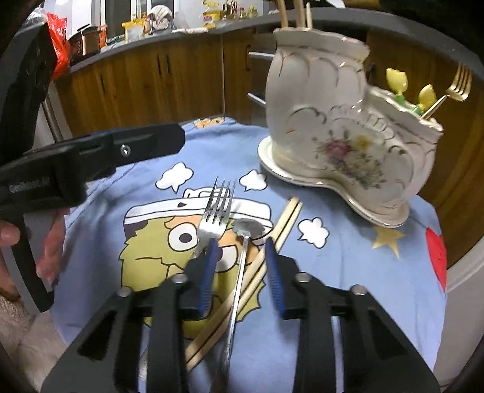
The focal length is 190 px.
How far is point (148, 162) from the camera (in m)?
0.22
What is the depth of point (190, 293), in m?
0.07
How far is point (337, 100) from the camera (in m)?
0.11
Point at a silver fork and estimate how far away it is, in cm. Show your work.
Pixel: (214, 221)
Edge pixels: (202, 215), (227, 224)
Size in pixels = √((227 - 202)² + (224 - 215)²) = 27 px
Real size ≈ 2.4 cm
Depth = focal length · real size / size in pixels = 190 · 2.4 / 27 = 16.9 cm
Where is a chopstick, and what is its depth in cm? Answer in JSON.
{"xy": [212, 332], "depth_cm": 9.7}
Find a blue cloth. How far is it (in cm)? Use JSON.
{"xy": [132, 234], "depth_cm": 14.8}
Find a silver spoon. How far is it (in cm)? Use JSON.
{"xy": [247, 228], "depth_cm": 15.6}
